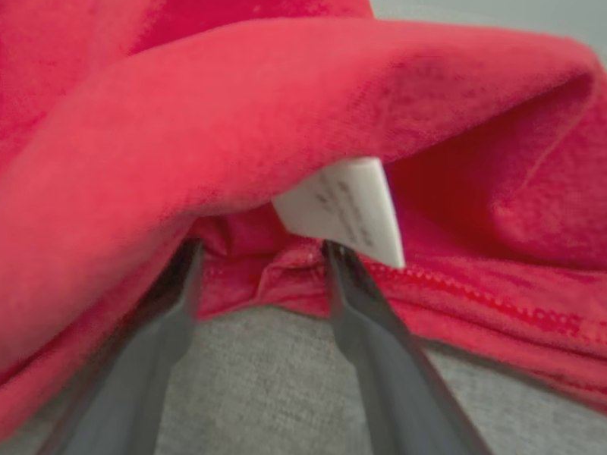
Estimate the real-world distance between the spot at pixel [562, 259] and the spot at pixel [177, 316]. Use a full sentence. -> The segment joining the spot at pixel [562, 259] and the spot at pixel [177, 316] has a length of 0.098 metres.
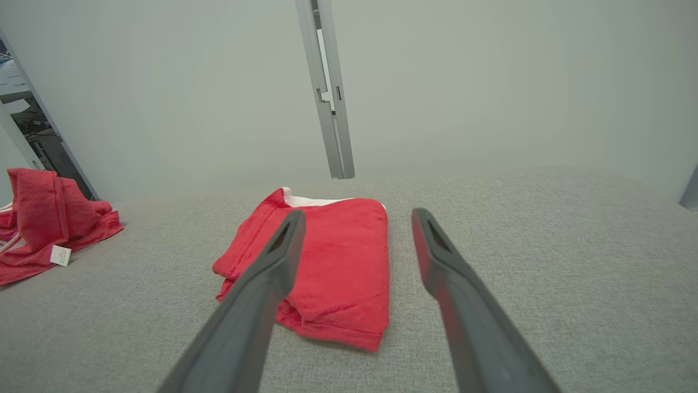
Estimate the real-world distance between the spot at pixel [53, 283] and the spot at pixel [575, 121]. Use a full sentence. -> The segment joining the spot at pixel [53, 283] and the spot at pixel [575, 121] has a length of 1.064 metres.
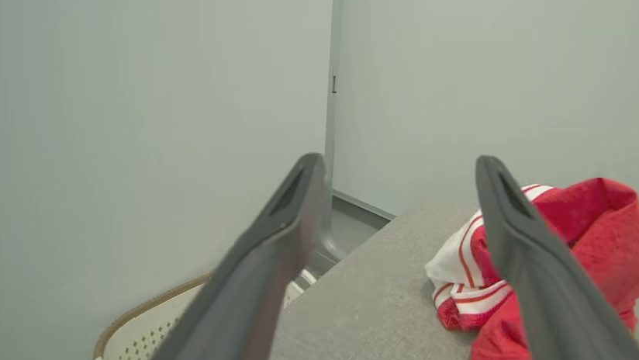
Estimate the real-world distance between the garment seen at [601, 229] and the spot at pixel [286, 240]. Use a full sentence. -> The segment joining the garment seen at [601, 229] and the spot at pixel [286, 240] has a length of 0.276 metres.
